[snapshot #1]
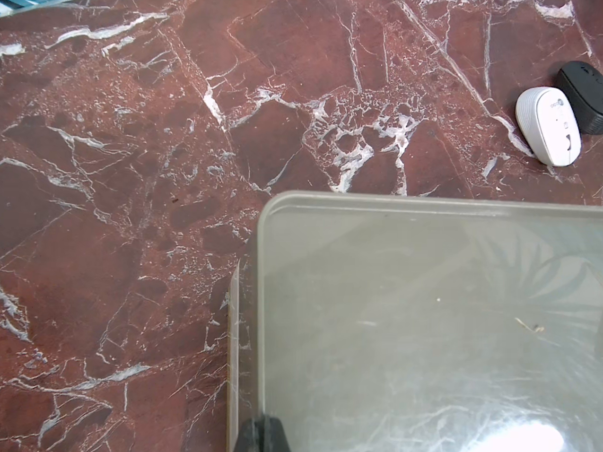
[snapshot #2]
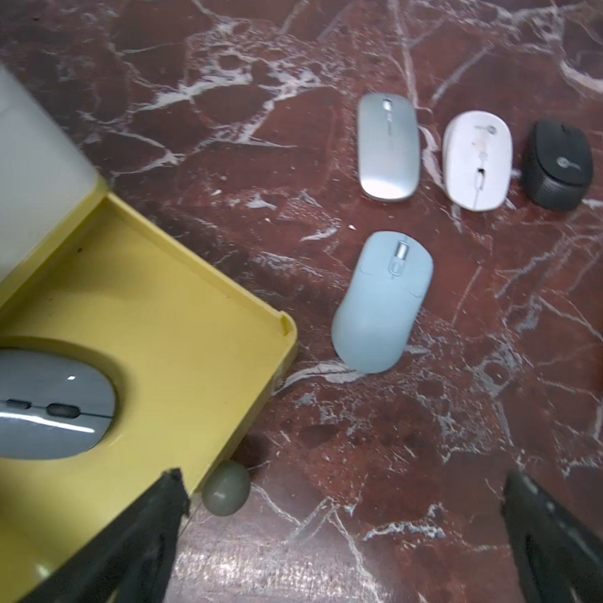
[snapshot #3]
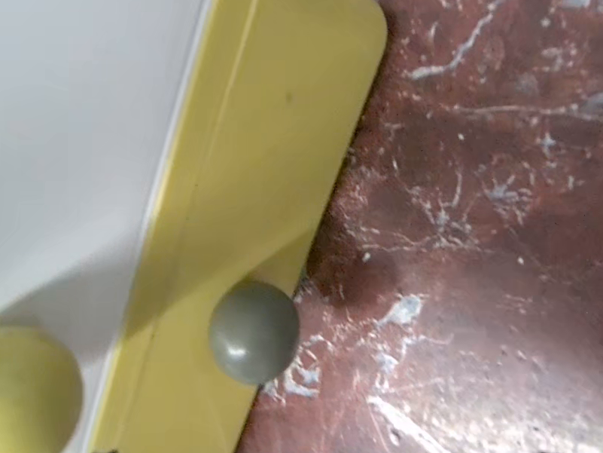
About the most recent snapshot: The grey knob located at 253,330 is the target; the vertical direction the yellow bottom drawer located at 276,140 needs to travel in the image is down.
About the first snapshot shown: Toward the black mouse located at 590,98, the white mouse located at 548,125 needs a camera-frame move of 2.7 inches right, 1.5 inches up and 0.7 inches forward.
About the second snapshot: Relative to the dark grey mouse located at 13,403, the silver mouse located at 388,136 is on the right in the image.
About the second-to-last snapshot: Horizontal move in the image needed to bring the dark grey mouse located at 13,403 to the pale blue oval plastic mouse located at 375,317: right.
